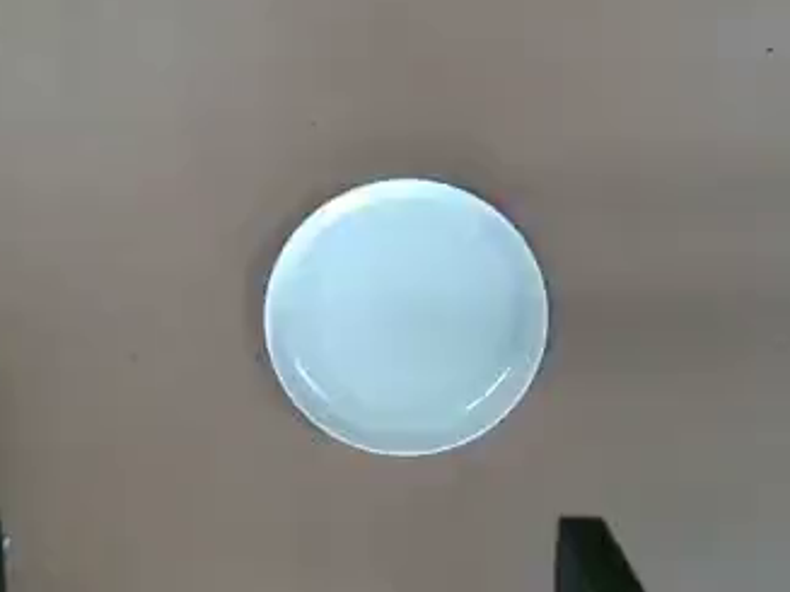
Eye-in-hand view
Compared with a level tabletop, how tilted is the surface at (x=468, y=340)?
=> 2 degrees
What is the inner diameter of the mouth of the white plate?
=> 16.8 centimetres
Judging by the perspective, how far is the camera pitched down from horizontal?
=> 78 degrees
